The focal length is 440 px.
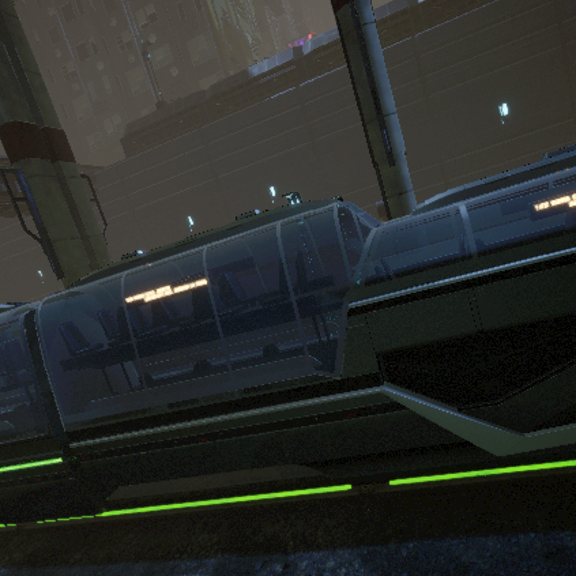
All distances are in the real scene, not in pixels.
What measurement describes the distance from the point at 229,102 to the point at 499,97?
1390 centimetres

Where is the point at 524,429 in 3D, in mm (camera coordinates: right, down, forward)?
(3715, 2238, 6617)

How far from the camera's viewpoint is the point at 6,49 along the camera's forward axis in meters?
14.1

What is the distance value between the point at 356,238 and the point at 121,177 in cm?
1502

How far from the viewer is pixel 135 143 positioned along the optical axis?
27.3m

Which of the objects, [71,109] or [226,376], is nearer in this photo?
[226,376]

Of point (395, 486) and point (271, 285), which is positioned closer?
point (395, 486)

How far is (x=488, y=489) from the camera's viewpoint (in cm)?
797

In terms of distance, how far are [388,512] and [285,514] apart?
2.31m

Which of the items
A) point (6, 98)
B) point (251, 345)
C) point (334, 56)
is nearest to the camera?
point (251, 345)

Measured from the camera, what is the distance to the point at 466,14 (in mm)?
21148

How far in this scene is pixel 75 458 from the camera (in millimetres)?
9462

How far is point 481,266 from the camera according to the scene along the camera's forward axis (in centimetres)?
635

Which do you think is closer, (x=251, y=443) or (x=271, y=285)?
(x=251, y=443)

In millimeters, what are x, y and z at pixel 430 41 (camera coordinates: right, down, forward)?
(6809, -11582, 21713)

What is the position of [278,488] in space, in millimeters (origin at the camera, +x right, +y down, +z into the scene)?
(-214, 4583, 9563)

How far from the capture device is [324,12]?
76652 millimetres

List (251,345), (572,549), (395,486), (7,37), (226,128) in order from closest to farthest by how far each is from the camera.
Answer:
(572,549) → (395,486) → (251,345) → (7,37) → (226,128)

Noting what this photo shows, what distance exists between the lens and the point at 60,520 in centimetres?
1149

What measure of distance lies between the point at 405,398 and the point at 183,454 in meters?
4.52

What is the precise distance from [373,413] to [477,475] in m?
2.93

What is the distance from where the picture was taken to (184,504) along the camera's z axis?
33.9ft

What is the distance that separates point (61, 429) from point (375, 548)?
6.97 m
